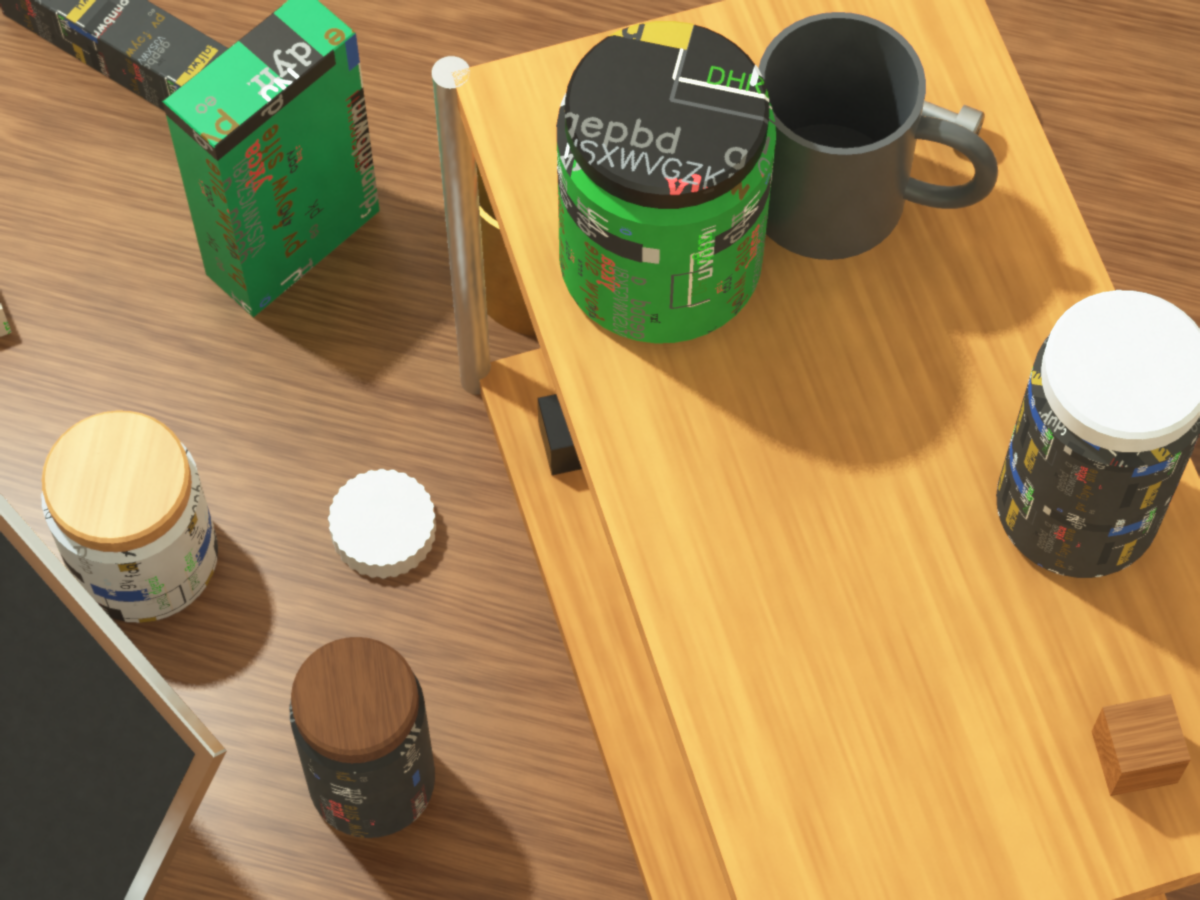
Q1. Assess if the box located at (275, 152) is at a larger distance from the camera than point (762, 889). True or false?
A1. True.

Q2. Assess if point (1169, 576) is at a larger distance from the camera than the jar located at (129, 515). True or false?
A2. False.

Q3. Assess if point (682, 866) is at a larger distance from the camera than point (1040, 627). True or false?
A3. True.

Q4. Assess if the mug located at (853, 106) is at a larger distance from the camera than point (297, 223). True or false?
A4. False.

Q5. How long would a straight line from point (1040, 627) to the box located at (275, 152) be (meters)? Number only.
A5. 0.51

Q6. Check: point (665, 849) nearer than 0.75m to camera? True or false?
A6. False.

